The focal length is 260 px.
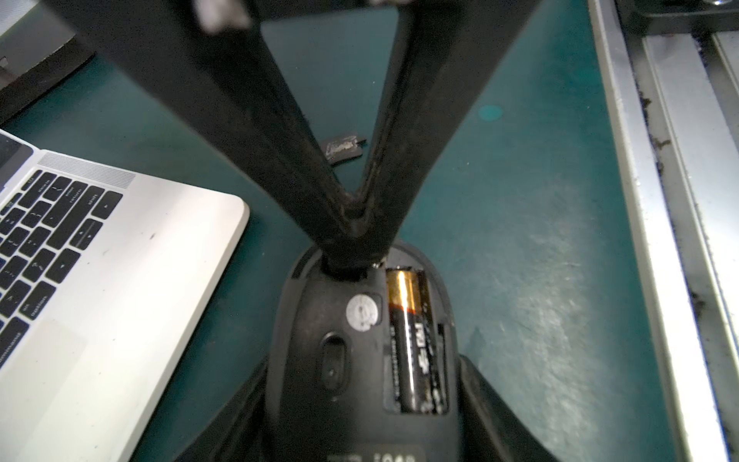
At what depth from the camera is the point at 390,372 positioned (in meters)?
0.069

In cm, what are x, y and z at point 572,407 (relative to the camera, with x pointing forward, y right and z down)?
(8.6, 6.9, 5.7)

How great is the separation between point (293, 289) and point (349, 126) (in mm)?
112

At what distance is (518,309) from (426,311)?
4.8 cm

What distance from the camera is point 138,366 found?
0.114 meters

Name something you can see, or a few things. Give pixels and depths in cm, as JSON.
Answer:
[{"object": "battery", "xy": [412, 339], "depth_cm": 7.3}, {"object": "black wireless mouse", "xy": [340, 351], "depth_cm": 7.1}]

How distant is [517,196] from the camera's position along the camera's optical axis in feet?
0.392

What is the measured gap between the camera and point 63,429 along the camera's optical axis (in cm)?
11.0

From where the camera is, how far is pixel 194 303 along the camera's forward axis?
0.395ft

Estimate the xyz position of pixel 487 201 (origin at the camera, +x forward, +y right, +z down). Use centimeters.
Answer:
(12.1, 5.7, -1.0)

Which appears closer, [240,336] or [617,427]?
[617,427]

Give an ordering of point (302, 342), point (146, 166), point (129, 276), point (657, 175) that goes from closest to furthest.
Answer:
point (302, 342)
point (657, 175)
point (129, 276)
point (146, 166)

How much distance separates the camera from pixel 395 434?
6.3 centimetres

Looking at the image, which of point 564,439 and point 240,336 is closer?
point 564,439

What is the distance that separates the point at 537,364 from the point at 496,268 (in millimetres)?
35

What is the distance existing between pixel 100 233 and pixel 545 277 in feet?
0.775

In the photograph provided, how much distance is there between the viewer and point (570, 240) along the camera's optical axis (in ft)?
0.354

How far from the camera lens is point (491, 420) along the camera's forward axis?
0.214 ft
